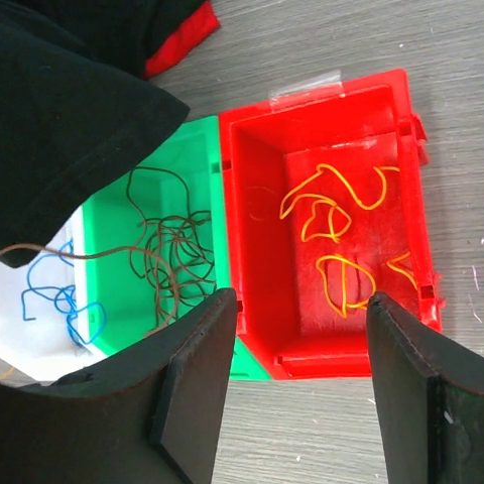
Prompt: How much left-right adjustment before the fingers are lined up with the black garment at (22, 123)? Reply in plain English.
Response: The horizontal offset in the image from the tool tip to the black garment at (22, 123) is 11.5 centimeters to the left.

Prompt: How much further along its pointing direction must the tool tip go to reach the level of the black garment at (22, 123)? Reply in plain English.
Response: The forward distance from the fingertips along the approach axis to the black garment at (22, 123) is 7.3 centimeters.

